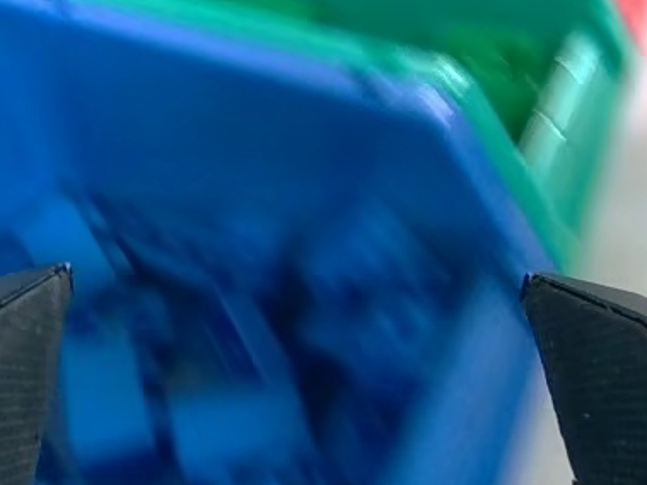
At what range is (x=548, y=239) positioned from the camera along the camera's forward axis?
0.17 meters

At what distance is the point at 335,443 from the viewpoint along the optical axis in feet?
0.52

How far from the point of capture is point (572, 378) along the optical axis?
91 mm

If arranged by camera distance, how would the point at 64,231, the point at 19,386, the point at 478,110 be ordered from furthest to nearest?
the point at 64,231, the point at 478,110, the point at 19,386

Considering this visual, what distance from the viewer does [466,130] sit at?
15.1 centimetres

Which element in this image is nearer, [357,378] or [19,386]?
[19,386]

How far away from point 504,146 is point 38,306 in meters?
0.11

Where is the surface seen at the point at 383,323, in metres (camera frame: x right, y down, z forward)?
(0.014, 0.020, 0.170)

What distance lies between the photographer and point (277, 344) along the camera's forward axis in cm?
17.9

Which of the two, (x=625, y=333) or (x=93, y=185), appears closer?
(x=625, y=333)

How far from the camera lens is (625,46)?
0.806ft

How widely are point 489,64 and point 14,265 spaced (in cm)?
18.5

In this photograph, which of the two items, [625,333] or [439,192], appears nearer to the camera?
[625,333]

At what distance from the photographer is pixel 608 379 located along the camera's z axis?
0.270 feet

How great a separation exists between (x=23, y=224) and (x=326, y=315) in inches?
3.95

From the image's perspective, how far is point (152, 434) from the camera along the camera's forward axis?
0.16 metres

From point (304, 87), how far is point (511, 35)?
0.13m

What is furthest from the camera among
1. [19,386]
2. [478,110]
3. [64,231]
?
[64,231]

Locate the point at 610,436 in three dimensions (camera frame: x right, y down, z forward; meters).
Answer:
(0.033, 0.023, 0.082)

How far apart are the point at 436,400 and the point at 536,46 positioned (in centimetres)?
16.8

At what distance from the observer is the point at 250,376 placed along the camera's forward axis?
0.17m

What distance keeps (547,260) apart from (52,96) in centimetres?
14.5

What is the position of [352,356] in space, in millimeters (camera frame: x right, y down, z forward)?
(7, 29, 171)
